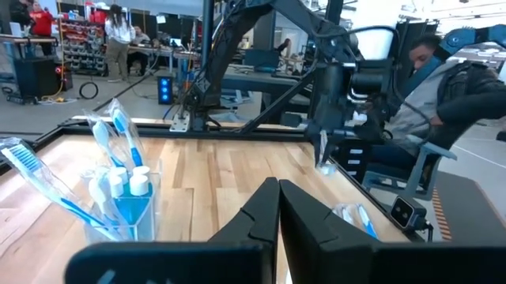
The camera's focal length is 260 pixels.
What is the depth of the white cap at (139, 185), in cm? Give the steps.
True size ≈ 2.9 cm
Endpoints: (139, 175), (139, 196)
Size in the image = 196 - 175 = 21 px
Distance from the camera = focal length · true size / size in the image = 260 · 2.9 / 21 = 35.9 cm
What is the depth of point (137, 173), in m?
0.372
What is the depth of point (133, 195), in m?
0.354
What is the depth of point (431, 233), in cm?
42.0
